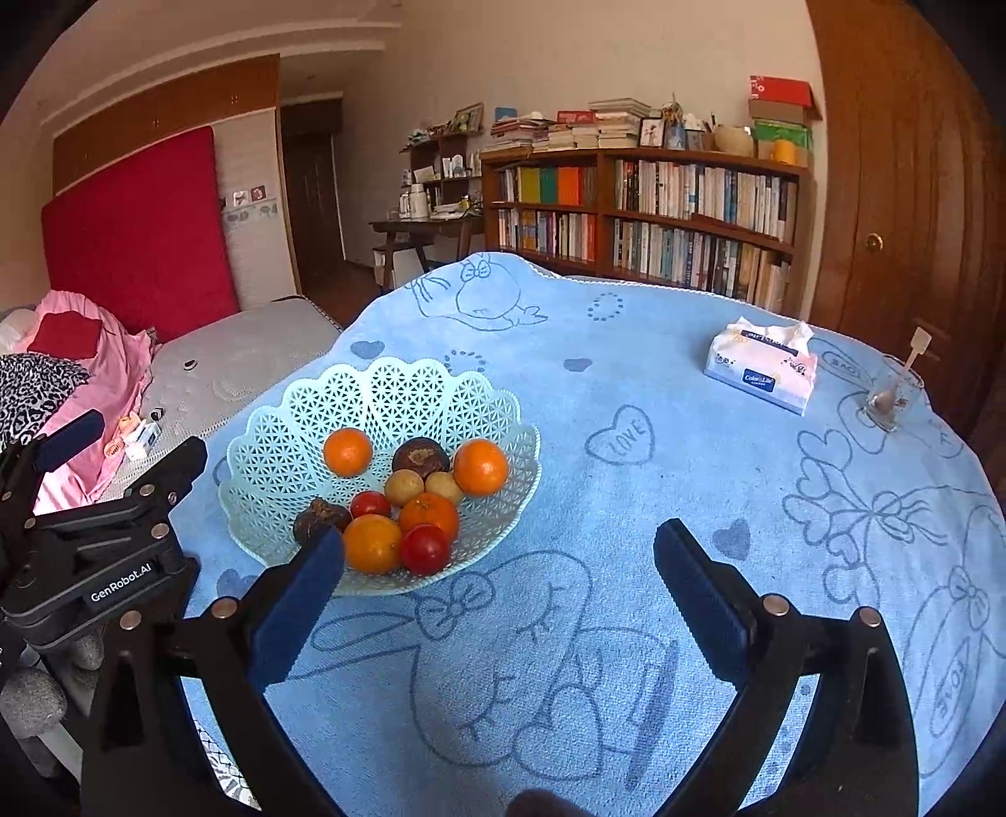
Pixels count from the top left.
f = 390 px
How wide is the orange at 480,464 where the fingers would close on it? around 0.036 metres
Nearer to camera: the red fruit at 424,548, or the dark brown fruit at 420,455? the red fruit
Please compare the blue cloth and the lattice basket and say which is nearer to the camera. the blue cloth
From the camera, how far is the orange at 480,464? around 0.242 metres
